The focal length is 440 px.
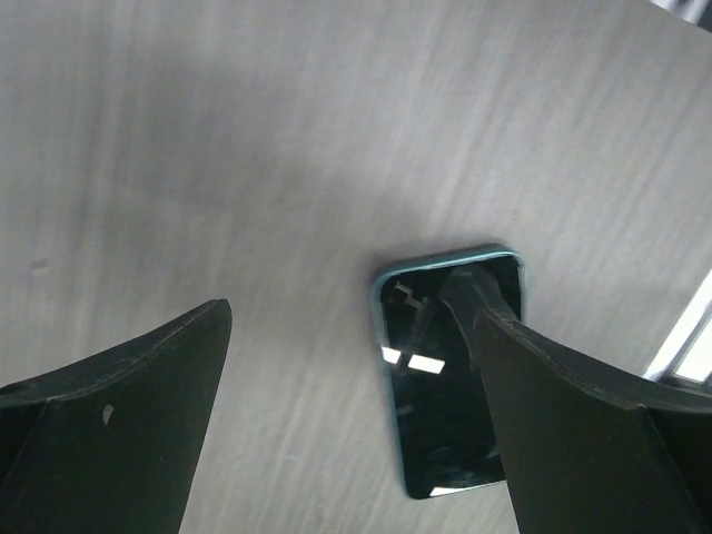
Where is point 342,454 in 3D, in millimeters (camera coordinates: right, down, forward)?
(-8, 102, 236)

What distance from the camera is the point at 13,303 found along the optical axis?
185mm

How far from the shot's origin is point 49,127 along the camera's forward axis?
0.16 metres

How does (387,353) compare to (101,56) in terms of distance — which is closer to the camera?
(101,56)

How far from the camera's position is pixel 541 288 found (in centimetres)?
21.4

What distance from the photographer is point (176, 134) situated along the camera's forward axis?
0.17 meters

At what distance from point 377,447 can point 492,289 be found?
0.11 meters

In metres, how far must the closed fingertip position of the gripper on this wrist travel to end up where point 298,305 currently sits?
0.06

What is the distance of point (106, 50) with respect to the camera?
0.16 metres

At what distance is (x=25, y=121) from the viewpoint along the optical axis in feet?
0.53

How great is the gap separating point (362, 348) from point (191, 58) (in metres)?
0.14

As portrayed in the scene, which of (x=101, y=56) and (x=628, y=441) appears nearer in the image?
(x=628, y=441)

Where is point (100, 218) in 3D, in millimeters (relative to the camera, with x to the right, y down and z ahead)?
(-105, -20, 177)

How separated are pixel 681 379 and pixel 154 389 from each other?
27.5 centimetres

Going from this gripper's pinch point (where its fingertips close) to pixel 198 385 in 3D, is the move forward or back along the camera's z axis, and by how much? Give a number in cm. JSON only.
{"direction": "back", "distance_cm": 2.5}

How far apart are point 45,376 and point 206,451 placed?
15.7 centimetres

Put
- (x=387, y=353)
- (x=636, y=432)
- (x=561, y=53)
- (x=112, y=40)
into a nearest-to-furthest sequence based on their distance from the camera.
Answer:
1. (x=636, y=432)
2. (x=112, y=40)
3. (x=561, y=53)
4. (x=387, y=353)

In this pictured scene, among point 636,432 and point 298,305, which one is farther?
point 298,305

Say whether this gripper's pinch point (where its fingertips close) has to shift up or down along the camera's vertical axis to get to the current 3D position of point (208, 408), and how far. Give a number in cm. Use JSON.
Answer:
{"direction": "down", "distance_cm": 2.6}

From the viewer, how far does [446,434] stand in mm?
234

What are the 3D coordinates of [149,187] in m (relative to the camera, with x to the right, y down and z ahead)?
(-0.084, -0.032, 0.175)

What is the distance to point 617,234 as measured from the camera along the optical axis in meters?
0.21

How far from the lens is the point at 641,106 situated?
18.8cm

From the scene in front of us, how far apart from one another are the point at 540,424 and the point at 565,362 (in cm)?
1.5

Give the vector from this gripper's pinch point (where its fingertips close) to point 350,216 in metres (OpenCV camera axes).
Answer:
(0.000, -0.040, 0.040)

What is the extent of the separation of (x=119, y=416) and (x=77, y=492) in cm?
1.4

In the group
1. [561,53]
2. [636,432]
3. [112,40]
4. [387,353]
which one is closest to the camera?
[636,432]
